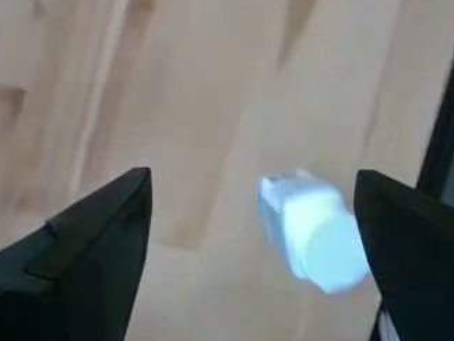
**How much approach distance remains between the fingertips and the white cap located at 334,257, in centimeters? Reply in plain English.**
The gripper's remaining advance to be level with the white cap located at 334,257 is 9.4cm.

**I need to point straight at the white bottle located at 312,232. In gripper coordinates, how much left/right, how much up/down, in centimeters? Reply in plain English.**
The in-plane displacement from the gripper axis to the white bottle located at 312,232 amounts to 3.5cm to the right and 7.8cm down.

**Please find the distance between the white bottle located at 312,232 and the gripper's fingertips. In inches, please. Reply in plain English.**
The white bottle located at 312,232 sits 5.1in from the gripper's fingertips.

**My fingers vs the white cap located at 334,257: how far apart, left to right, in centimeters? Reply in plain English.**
The lateral move that lines the hand up with the white cap located at 334,257 is 4.7cm to the right.

